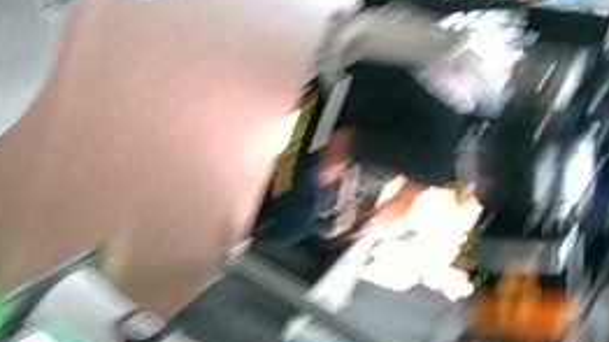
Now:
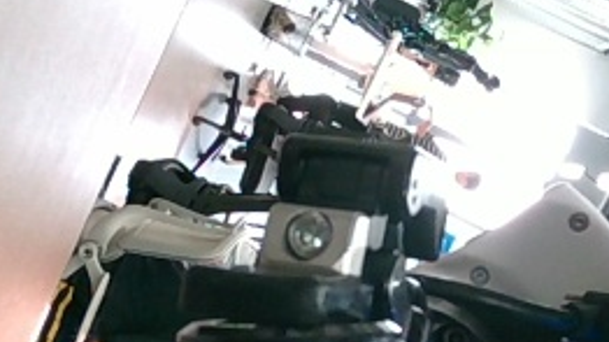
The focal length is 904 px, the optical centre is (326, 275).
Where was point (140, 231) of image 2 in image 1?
[371, 39]
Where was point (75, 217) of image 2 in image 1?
[312, 26]
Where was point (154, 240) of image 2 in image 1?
[384, 49]
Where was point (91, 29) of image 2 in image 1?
out of view
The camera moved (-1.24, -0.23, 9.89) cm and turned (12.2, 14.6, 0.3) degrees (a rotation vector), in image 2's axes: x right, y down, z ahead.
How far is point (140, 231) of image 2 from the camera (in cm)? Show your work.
Match in image 1: (371, 39)
Lens distortion: small
Without the rotation = (371, 39) rotated by (-12.2, -14.6, -0.3) degrees = (139, 235)
Disparity in y = 235 - 231 = 4 px, too small to triangulate
Estimated depth ≈ 236.7 cm
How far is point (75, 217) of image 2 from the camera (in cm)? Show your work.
Match in image 1: (312, 26)
Lens distortion: small
Without the rotation = (312, 26) rotated by (-12.2, -14.6, -0.3) degrees = (79, 221)
Disparity in x = 79 - 75 = 4 px, too small to triangulate
Estimated depth ≈ 146.1 cm
